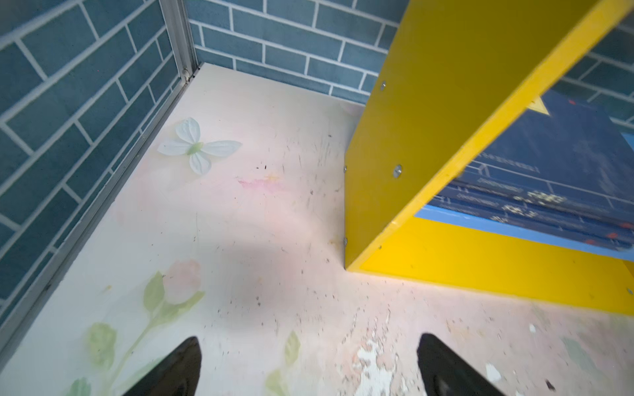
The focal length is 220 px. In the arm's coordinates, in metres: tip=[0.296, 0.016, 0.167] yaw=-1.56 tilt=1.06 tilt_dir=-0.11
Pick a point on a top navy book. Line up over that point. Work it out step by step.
Top navy book: at (560, 160)
Spot straight below the gripper: (273, 362)
Offset right in the picture ≈ 0.187 m
Offset up in the picture ≈ 0.113 m
Picture right, in the arm's axes = (cos(yaw), sin(yaw)) = (cos(-1.56), sin(-1.56)) = (0.011, -1.000)
Picture up, in the arm's axes = (-sin(yaw), cos(yaw)) = (1.000, 0.011)
Move = offset right × picture right + offset up × picture up = 0.187 × (0.011, -1.000) + 0.113 × (1.000, 0.011) = (0.115, -0.186) m
Target = tip + move = (0.296, 0.016) + (0.115, -0.186) = (0.411, -0.170) m
Distance to move = √(0.115² + (-0.186)²) = 0.219 m
Lined up before the move (within 0.02 m)? 0.219 ≥ 0.02, so no
